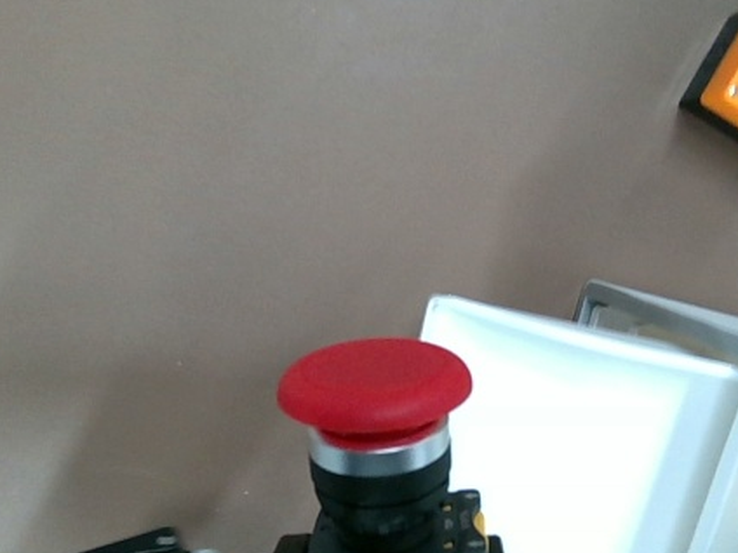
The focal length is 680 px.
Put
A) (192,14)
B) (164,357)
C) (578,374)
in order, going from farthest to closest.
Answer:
(164,357)
(192,14)
(578,374)

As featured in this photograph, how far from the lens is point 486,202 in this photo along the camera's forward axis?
47.5 centimetres

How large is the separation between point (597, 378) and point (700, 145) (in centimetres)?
25.1

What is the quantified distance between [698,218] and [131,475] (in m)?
0.460

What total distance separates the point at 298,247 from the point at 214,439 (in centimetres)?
15.6

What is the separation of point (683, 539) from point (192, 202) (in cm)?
36.7

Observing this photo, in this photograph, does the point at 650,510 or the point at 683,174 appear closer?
the point at 650,510

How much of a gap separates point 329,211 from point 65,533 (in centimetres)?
31.4

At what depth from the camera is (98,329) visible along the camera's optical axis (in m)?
0.489

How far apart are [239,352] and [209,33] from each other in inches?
8.43

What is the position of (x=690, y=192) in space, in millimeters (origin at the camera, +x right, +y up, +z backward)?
(233, 62, -474)

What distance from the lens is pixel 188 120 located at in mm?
466

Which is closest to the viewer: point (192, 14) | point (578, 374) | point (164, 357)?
point (578, 374)

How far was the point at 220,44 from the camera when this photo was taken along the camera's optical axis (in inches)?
18.07

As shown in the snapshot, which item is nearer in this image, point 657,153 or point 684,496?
point 684,496

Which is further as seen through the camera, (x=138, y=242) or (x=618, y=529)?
(x=138, y=242)

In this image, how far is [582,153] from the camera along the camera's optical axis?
0.470 metres

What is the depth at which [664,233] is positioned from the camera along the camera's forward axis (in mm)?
479

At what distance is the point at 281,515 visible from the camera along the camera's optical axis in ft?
1.683

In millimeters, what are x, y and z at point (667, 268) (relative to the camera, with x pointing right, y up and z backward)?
(222, 6, -483)

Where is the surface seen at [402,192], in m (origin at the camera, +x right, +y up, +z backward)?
(0.024, 0.058, -0.474)

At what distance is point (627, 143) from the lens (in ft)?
1.538

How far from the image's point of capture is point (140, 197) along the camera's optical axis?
18.67 inches
